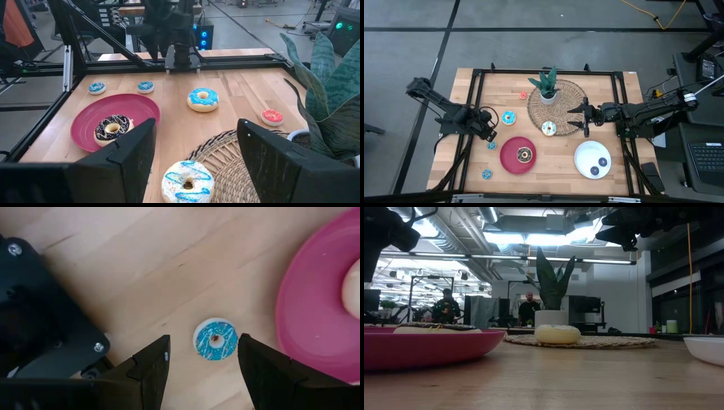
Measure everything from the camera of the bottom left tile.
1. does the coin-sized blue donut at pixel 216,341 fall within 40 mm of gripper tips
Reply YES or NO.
NO
